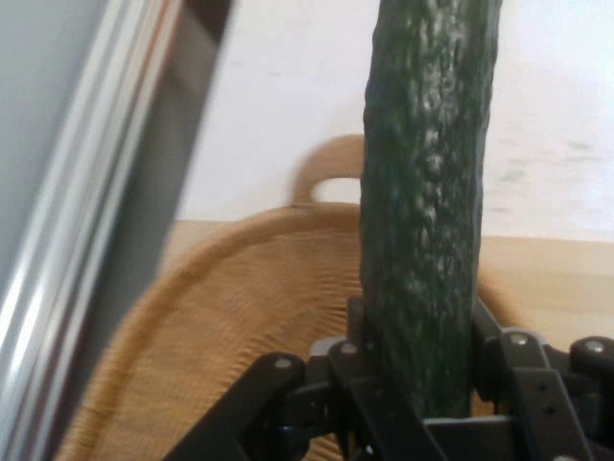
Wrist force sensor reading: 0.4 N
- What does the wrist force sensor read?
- The wrist force sensor reads 0.4 N.
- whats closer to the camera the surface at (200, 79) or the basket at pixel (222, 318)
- The basket at pixel (222, 318) is closer.
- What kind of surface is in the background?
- There is a pale wood-coloured surface next to a whitish one.
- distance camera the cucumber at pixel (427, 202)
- I'd say 14.4 centimetres.
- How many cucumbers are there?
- There is one cucumber.
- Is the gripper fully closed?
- No, its fingers are held apart by the vegetable between them.
